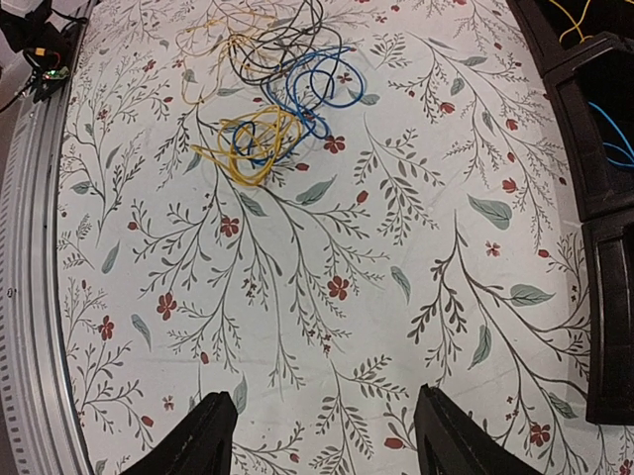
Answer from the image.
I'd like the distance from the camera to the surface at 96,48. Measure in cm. 37.4 centimetres
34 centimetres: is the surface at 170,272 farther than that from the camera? no
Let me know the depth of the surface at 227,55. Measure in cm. 29.8 centimetres
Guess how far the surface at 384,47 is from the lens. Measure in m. 0.267 metres
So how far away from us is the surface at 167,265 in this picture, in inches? 9.1 inches
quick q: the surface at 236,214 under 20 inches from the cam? yes
